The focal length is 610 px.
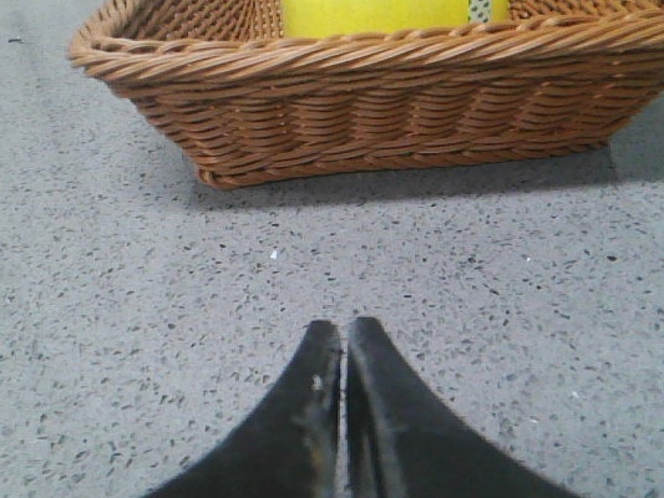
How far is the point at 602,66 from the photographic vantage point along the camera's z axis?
7.95 inches

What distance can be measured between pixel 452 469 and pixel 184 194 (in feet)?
0.702

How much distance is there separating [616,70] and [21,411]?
21.1 centimetres

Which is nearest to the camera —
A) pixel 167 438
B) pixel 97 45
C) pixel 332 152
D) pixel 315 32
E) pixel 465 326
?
pixel 167 438

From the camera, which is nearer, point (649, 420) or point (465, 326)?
point (649, 420)

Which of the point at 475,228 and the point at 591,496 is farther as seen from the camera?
the point at 475,228

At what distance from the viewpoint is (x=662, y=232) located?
0.214 meters

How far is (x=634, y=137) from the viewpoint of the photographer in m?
0.266

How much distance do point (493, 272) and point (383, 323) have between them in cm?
4.3

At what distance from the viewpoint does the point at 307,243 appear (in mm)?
226

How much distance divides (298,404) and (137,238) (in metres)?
0.174

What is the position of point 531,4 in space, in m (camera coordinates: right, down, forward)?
(0.118, -0.145, 0.357)

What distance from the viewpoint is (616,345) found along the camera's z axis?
0.177m

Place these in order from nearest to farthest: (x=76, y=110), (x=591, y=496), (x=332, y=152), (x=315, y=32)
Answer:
(x=591, y=496) < (x=332, y=152) < (x=315, y=32) < (x=76, y=110)

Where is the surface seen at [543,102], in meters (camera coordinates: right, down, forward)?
(0.077, -0.053, 0.220)

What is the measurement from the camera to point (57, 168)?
0.287m

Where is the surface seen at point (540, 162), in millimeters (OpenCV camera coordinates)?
(87, -36, 257)

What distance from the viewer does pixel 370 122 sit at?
0.744ft

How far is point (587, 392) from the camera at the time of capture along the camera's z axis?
165 mm

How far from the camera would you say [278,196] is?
0.830 feet

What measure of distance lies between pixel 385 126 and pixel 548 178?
0.234ft

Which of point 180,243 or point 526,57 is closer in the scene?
point 526,57

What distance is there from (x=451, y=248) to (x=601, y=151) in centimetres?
9.3
